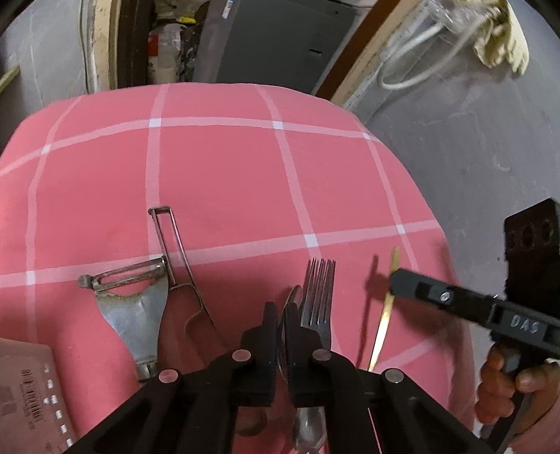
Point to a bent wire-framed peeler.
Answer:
[177, 266]

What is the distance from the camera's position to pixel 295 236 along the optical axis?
0.525 feet

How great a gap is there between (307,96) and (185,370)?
0.29 m

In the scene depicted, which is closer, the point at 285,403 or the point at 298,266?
the point at 285,403

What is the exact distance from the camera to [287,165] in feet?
0.59

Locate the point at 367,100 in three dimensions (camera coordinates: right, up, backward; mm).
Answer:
(282, 420, -651)

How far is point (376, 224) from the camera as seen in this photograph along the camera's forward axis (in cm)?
19.1

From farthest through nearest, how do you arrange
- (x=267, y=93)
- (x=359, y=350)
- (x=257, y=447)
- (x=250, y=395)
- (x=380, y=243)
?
(x=267, y=93) → (x=380, y=243) → (x=359, y=350) → (x=257, y=447) → (x=250, y=395)

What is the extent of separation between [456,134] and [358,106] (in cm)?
33.2

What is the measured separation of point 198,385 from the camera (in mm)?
59

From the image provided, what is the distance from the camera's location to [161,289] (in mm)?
119

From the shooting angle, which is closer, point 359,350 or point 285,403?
point 285,403

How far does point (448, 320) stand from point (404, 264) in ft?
0.25

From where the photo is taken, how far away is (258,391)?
6.0cm

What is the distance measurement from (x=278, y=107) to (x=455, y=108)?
0.57 meters

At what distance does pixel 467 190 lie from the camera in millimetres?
462

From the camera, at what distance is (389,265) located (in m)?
0.18

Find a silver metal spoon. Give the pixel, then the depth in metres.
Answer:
(296,292), 0.142 metres

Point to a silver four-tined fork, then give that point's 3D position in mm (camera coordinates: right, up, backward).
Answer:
(317, 293), at (24, -43, -148)

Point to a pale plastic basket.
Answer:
(12,403)

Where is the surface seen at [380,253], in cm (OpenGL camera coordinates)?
(8.3, -2.1, -18.1)

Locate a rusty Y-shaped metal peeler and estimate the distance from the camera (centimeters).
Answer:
[130,300], 11.0 centimeters

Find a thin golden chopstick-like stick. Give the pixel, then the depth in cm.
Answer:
[385, 308], 15.0 cm
